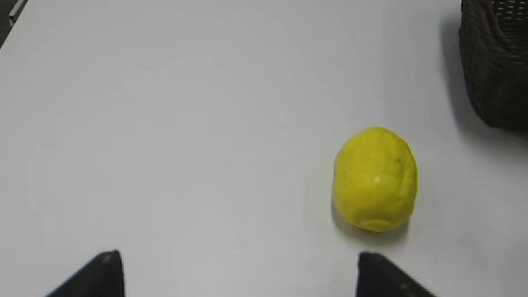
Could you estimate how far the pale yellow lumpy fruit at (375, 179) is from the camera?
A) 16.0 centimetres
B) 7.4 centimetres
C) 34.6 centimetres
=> C
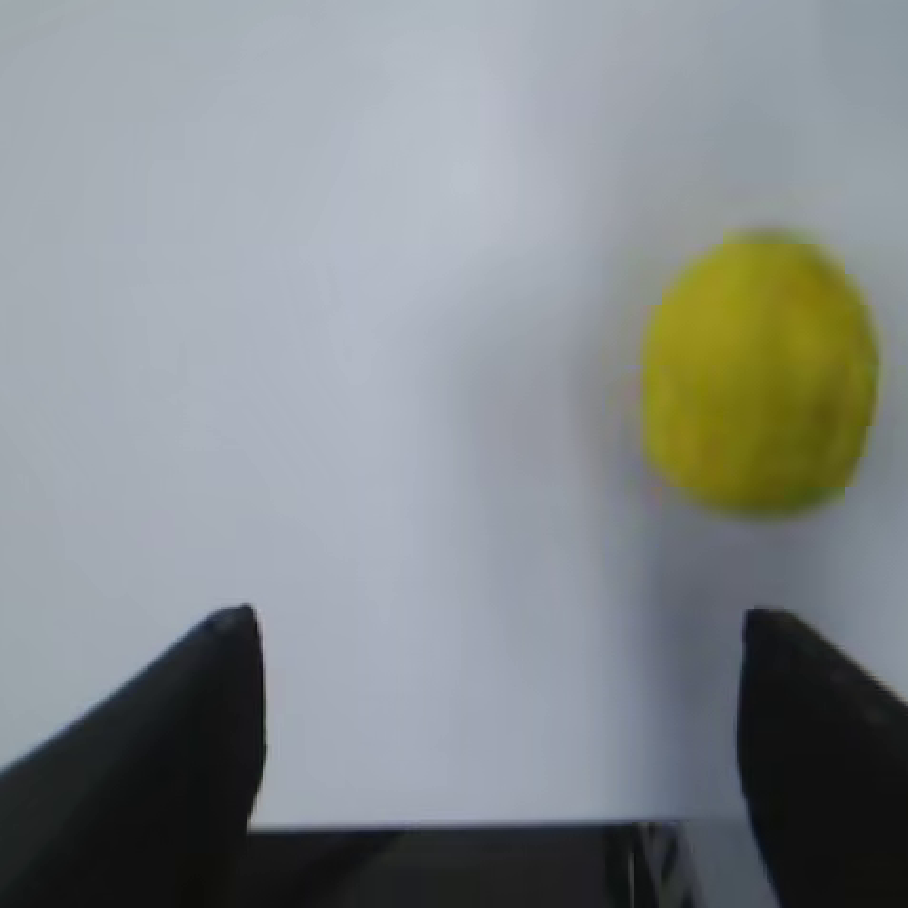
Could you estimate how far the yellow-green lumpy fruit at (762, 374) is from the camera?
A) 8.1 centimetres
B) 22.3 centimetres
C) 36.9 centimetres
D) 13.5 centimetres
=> B
